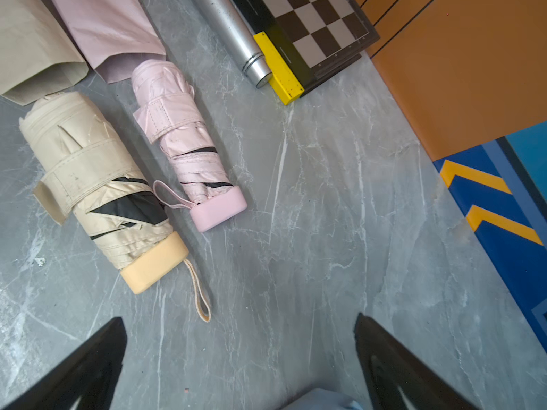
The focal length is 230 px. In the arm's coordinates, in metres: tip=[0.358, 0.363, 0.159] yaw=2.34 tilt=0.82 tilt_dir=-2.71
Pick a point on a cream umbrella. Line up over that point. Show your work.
Cream umbrella: pixel (96, 174)
Spot straight below the gripper: (197, 300)
Error right in the picture: about -0.087 m
Error up in the picture: about 0.088 m
Picture right, in the arm's axes = (cos(yaw), sin(yaw)) = (cos(2.34), sin(2.34)) = (-0.696, 0.718)
Picture up, in the arm's axes = (-sin(yaw), cos(yaw)) = (-0.718, -0.696)
Move = error right * picture right + error up * picture up = -0.087 * (-0.696, 0.718) + 0.088 * (-0.718, -0.696) = (-0.003, -0.124) m
Target = tip + move = (0.358, 0.363) + (-0.003, -0.124) = (0.355, 0.239) m
Length of the move = sqrt((-0.003)^2 + (-0.124)^2) = 0.124 m
Lined up before moving (within 0.02 m)? 0.124 >= 0.02, so no
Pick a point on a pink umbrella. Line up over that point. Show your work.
Pink umbrella: pixel (182, 138)
Spot straight below the gripper: (197, 300)
Error right in the picture: about -0.027 m
Error up in the picture: about 0.132 m
Picture right, in the arm's axes = (cos(yaw), sin(yaw)) = (cos(2.34), sin(2.34)) = (-0.696, 0.718)
Picture up, in the arm's axes = (-sin(yaw), cos(yaw)) = (-0.718, -0.696)
Move = error right * picture right + error up * picture up = -0.027 * (-0.696, 0.718) + 0.132 * (-0.718, -0.696) = (-0.076, -0.111) m
Target = tip + move = (0.358, 0.363) + (-0.076, -0.111) = (0.282, 0.252) m
Length of the move = sqrt((-0.076)^2 + (-0.111)^2) = 0.135 m
Lined up before moving (within 0.02 m)? 0.135 >= 0.02, so no
